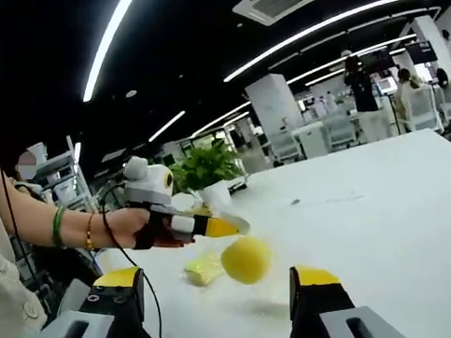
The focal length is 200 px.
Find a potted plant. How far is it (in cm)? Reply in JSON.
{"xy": [207, 167], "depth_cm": 95.1}
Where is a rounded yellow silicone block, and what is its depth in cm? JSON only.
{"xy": [246, 259], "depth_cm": 27.0}
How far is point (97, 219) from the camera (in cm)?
26.5
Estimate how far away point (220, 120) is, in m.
5.616
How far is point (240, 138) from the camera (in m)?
5.583
